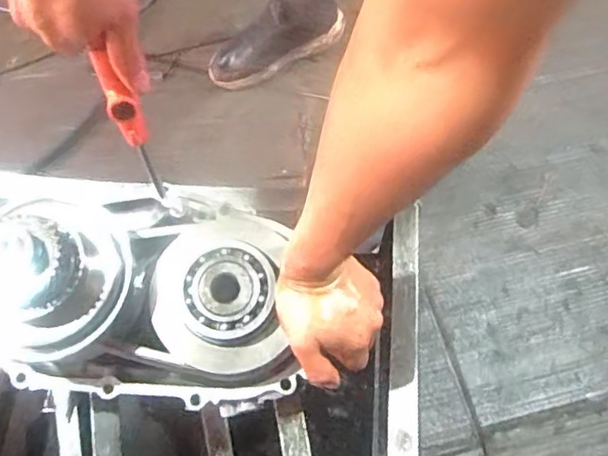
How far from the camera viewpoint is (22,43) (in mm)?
1145

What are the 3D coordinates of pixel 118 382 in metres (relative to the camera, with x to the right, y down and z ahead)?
(-0.168, 0.140, 0.529)

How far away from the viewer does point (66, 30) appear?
37.2cm

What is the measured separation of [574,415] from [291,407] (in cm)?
55.7

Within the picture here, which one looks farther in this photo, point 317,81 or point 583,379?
point 317,81

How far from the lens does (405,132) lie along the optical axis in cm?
30.6

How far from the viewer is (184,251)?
0.528 meters

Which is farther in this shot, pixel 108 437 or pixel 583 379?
pixel 583 379

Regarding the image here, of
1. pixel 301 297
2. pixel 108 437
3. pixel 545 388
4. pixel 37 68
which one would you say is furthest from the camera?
pixel 37 68

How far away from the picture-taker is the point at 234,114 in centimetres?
112.1

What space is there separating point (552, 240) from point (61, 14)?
88.2 centimetres

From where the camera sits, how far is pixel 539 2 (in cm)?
23.1

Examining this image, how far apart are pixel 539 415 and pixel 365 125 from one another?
2.501 feet

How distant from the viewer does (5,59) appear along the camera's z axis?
1.147 metres

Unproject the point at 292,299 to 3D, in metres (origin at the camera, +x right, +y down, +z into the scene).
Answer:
(-0.010, 0.060, 0.492)

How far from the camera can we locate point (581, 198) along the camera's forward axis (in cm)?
105.6

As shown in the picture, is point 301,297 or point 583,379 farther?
point 583,379

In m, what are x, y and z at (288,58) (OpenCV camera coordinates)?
(-0.030, -0.326, 1.130)

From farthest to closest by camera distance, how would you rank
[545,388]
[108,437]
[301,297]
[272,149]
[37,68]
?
1. [37,68]
2. [272,149]
3. [545,388]
4. [108,437]
5. [301,297]

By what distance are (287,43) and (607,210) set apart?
657 mm

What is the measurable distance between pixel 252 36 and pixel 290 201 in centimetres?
32.9

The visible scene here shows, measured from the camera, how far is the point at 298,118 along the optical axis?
1.060m

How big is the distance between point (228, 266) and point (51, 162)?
697mm
